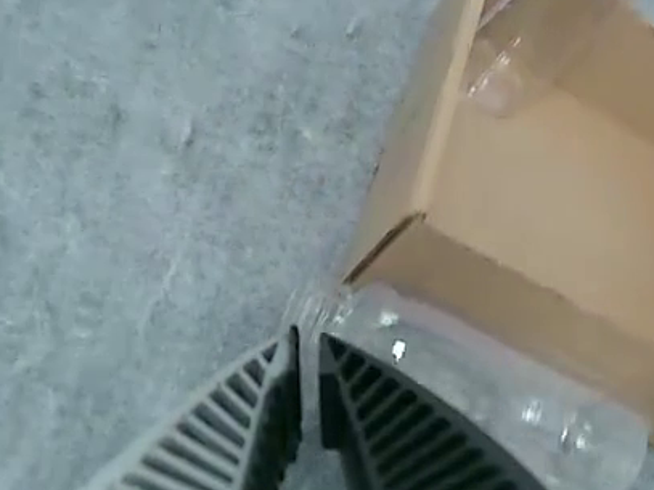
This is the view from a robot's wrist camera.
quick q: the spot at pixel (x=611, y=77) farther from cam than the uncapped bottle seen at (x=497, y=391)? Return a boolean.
true
